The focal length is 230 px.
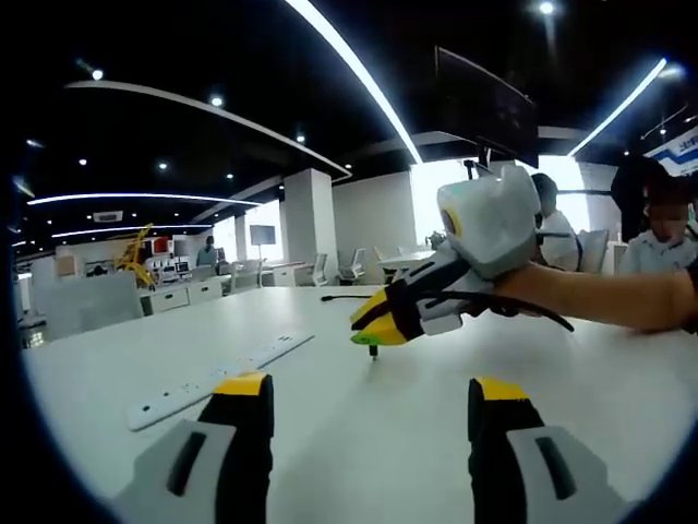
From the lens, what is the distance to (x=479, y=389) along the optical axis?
0.092 m

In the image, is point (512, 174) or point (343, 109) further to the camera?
point (343, 109)

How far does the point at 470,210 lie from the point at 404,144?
4.383 metres

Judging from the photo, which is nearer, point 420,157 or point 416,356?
point 416,356

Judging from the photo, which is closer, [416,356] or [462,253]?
[462,253]

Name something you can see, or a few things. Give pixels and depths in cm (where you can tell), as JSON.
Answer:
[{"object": "white socket strip", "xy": [218, 377], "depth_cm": 20.2}, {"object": "white desk", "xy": [328, 437], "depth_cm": 12.9}, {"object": "small black USB plug", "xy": [373, 349]}]

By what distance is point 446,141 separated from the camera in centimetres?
355.8

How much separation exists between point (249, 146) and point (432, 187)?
3546 mm

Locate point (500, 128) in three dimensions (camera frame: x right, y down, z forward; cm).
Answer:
(50.3, -52.9, 64.2)

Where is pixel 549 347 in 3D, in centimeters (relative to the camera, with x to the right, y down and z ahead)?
(20.9, 9.1, 19.1)

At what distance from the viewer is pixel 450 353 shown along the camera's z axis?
241mm

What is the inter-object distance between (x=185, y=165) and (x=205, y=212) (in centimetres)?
276.8

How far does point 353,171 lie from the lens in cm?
496.3

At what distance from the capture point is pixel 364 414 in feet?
0.510

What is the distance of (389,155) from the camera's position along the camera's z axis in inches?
169.98

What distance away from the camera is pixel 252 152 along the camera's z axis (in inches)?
130.65

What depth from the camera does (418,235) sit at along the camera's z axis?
462.5 centimetres

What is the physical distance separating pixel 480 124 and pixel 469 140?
8.0cm
